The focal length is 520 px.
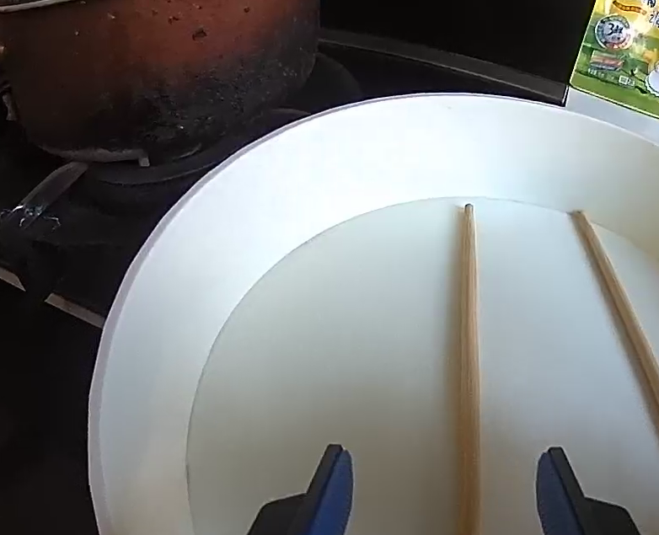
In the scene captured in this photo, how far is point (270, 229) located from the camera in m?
0.22

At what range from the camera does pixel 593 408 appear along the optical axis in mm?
177

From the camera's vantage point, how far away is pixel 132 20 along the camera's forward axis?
7.17 inches

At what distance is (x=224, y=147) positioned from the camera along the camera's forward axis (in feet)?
0.86

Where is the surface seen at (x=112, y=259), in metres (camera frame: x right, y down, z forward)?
(-0.109, -0.006, 0.241)

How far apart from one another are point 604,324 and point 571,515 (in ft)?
0.50

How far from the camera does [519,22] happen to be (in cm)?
40.3

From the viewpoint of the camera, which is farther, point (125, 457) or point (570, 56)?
point (570, 56)

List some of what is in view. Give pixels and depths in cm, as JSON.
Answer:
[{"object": "lidded brown pot", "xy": [159, 23], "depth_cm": 18.7}, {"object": "white tray", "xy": [141, 355], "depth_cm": 14.9}]

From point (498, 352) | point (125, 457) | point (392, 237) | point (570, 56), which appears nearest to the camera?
point (125, 457)

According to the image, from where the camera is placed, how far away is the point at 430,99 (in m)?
0.23

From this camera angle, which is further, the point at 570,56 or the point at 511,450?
the point at 570,56

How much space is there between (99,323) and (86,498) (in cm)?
8.9

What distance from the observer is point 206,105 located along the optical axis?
0.738ft

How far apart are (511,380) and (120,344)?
0.465ft

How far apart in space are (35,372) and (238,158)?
145 millimetres

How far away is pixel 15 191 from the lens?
9.15 inches

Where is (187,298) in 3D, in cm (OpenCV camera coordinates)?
(-5.1, 1.0, 18.0)
